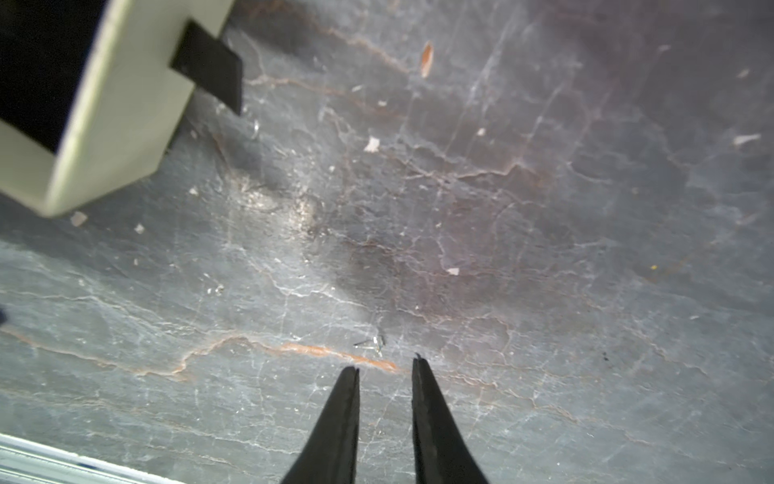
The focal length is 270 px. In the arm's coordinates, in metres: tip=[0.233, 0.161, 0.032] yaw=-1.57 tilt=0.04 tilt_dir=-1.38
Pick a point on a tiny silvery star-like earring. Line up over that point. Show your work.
Tiny silvery star-like earring: at (374, 343)
Spot straight below the gripper: (381, 334)
Error right in the image ≈ -0.003 m
Error up in the image ≈ -0.005 m
Image right, in the arm's axes = (cos(yaw), sin(yaw)) = (cos(-1.57), sin(-1.57)) = (0.001, -1.000)
Image up, in the arm's axes = (-sin(yaw), cos(yaw)) = (1.000, 0.001)
Move = error right * image right + error up * image up = -0.003 * (0.001, -1.000) + (-0.005) * (1.000, 0.001) = (-0.005, 0.003) m
Target = tip + move = (0.233, 0.161) + (-0.005, 0.003) = (0.228, 0.164) m
Length of the move = sqrt((-0.005)^2 + 0.003^2) = 0.006 m
Lined up already (within 0.02 m)? 0.006 < 0.02, so yes
